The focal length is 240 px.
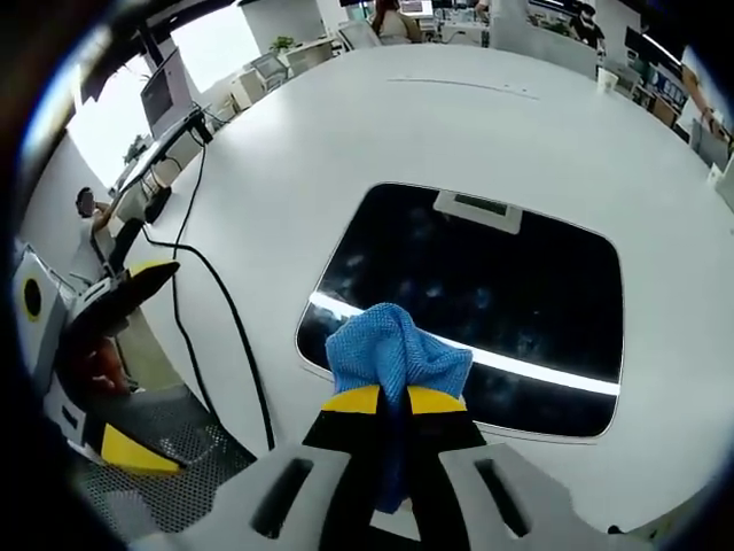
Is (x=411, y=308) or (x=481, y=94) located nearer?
(x=411, y=308)

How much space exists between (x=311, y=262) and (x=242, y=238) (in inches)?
3.99

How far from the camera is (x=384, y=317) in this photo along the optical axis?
116mm

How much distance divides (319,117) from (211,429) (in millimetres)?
445

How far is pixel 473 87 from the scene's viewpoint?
320 mm

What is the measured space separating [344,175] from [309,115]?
235 millimetres

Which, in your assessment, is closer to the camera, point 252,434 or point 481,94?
point 252,434

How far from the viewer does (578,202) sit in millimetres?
169

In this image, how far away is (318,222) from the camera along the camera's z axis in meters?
0.21

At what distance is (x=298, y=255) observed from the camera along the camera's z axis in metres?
0.20

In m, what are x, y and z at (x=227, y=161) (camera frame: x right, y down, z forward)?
(-0.283, -0.217, 0.341)

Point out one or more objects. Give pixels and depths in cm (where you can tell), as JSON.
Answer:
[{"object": "blue cleaning cloth", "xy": [395, 350], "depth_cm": 10.9}, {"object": "mirror", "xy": [493, 287]}, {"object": "white table", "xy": [379, 126], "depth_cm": 27.5}]

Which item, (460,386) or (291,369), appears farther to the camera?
(291,369)

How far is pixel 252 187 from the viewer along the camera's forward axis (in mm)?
265

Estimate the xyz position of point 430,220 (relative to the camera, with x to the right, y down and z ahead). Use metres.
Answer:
(0.039, -0.045, 0.181)

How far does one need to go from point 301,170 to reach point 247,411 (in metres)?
0.26

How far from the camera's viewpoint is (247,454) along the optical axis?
0.411 ft

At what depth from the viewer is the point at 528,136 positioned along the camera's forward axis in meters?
0.23
